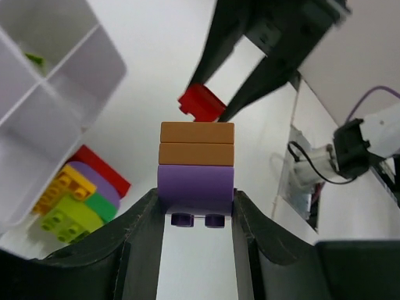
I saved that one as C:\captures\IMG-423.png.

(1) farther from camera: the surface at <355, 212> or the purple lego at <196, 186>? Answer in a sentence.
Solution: The surface at <355, 212> is farther.
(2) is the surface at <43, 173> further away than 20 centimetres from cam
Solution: yes
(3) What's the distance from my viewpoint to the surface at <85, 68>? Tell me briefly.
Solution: 33.0 centimetres.
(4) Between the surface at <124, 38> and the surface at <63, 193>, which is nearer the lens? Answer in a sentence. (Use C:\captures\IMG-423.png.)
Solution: The surface at <63, 193> is closer to the camera.
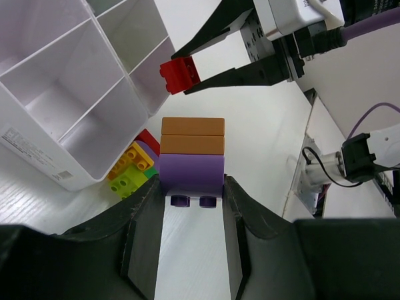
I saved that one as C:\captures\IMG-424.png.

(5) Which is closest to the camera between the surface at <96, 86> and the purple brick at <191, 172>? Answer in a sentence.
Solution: The closer one is the purple brick at <191, 172>.
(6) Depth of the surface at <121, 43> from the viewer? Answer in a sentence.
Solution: The depth is 34.3 centimetres.
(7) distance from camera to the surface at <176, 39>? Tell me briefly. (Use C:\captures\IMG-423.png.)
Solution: 51.0 centimetres or so.
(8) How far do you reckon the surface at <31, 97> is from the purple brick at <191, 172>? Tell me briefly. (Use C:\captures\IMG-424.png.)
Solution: Close to 22.6 centimetres.
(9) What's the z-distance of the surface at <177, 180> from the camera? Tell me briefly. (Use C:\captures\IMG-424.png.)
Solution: Roughly 12.9 centimetres from the viewpoint.
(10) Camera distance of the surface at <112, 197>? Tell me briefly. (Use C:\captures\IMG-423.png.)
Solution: Around 29.3 centimetres.
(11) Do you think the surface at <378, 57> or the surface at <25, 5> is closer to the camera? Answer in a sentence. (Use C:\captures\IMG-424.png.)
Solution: Pretty sure it's the surface at <25, 5>.
